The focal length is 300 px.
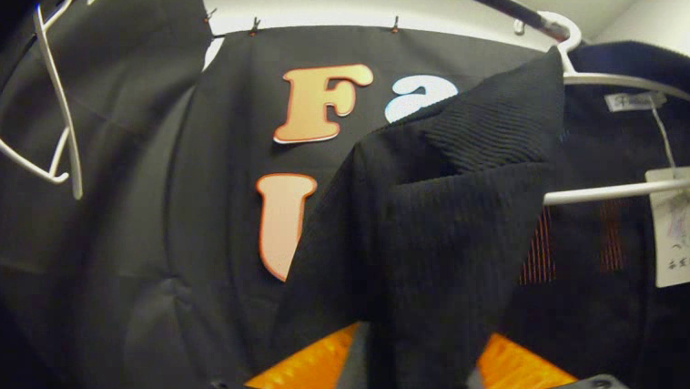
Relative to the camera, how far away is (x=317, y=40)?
0.904 metres

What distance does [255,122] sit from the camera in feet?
2.721

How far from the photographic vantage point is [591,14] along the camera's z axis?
3.732 feet

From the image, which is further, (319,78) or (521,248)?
(319,78)

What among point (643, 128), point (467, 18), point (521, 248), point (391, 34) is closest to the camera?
point (521, 248)

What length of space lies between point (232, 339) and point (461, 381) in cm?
80.7

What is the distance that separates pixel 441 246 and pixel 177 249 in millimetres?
802

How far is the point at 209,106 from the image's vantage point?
844mm

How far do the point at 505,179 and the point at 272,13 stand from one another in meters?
1.522

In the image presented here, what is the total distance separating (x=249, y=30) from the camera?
0.945 meters

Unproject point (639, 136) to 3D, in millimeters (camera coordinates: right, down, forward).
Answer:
(191, -45, 114)

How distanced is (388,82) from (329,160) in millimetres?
336

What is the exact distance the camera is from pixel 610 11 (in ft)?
3.280

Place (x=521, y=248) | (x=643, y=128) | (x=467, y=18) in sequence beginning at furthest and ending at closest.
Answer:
(x=467, y=18)
(x=643, y=128)
(x=521, y=248)

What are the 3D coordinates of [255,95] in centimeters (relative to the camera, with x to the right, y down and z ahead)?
(-30.0, -34.9, 85.3)

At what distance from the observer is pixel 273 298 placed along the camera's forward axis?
711mm

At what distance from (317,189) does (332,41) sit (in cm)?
60.7

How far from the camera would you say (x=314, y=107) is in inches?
32.13

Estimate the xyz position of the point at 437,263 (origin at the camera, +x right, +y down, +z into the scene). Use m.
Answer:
(0.035, 0.031, 0.105)

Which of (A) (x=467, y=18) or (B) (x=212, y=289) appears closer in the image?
(B) (x=212, y=289)

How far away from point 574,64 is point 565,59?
0.010 metres

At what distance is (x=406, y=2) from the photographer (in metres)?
1.251

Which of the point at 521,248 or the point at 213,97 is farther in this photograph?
the point at 213,97
